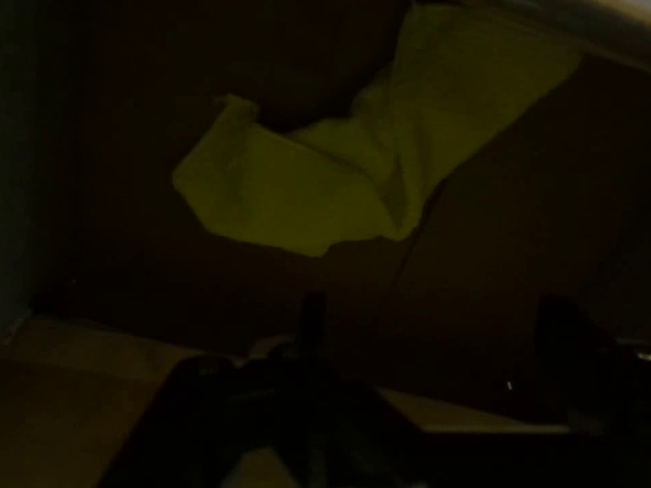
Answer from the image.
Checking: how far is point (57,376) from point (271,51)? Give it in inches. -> 9.6
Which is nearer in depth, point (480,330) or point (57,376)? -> point (57,376)
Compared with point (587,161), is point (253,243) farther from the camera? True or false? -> True.
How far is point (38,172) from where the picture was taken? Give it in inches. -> 11.5
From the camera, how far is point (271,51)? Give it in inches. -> 11.0
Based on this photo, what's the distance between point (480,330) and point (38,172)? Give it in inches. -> 12.5
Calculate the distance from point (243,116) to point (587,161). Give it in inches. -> 8.3
